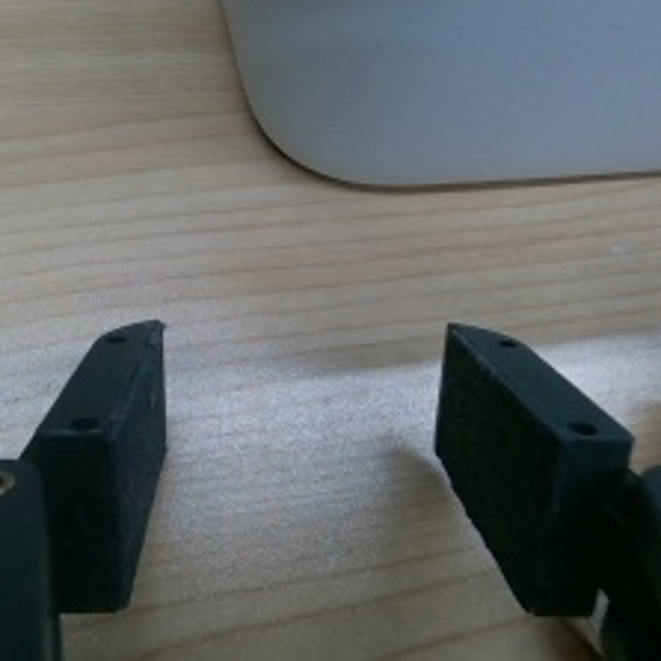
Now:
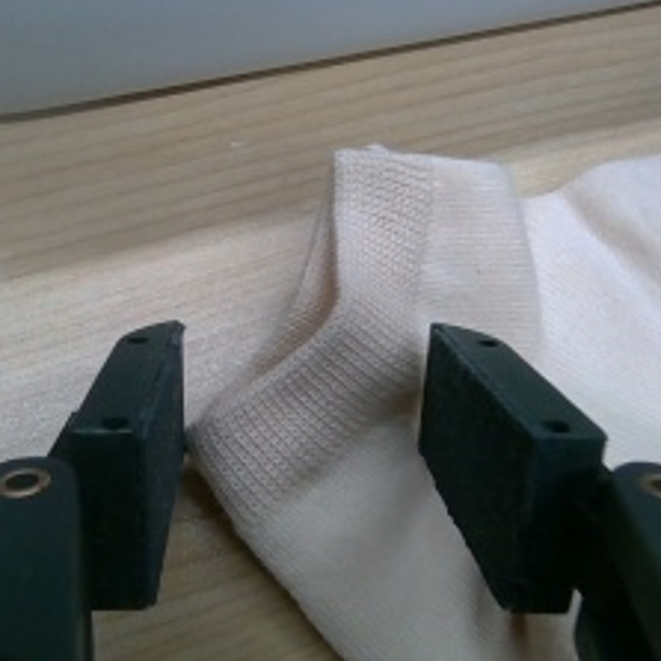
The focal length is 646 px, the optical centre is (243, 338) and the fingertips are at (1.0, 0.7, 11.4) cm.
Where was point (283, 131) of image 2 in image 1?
out of view
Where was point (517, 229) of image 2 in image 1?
out of view
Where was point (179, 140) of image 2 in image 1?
[557, 236]
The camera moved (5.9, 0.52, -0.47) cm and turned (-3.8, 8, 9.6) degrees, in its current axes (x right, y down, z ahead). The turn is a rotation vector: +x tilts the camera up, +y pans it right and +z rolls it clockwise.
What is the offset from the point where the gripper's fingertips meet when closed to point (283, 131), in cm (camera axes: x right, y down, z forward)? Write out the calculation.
Same point in image 1: out of view, so can't triangulate
Estimated depth ≈ 15.7 cm
Right of the camera = (x - centre x) * depth / focal length = (283 - 243) * 15.7 / 646 = 1.0 cm
Down from the camera = (y - centre y) * depth / focal length = (131 - 338) * 15.7 / 646 = -5.0 cm
From the fingertips = (right, down, depth) - fingertips = (1.0, -5.0, 15.7) - (1.0, 0.7, 11.4) = (0.0, -5.7, 4.3) cm
If I closed now, would that point be between the fingertips? no
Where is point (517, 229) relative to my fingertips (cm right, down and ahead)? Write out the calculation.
Same point in image 1: out of view, so can't triangulate
Estimated depth ≈ 11.8 cm
Right of the camera = (x - centre x) * depth / focal length = (517 - 243) * 11.8 / 646 = 5.0 cm
Down from the camera = (y - centre y) * depth / focal length = (229 - 338) * 11.8 / 646 = -2.0 cm
From the fingertips = (right, down, depth) - fingertips = (5.0, -2.0, 11.8) - (1.0, 0.7, 11.4) = (4.0, -2.7, 0.4) cm
If I closed now, would that point be between the fingertips? no
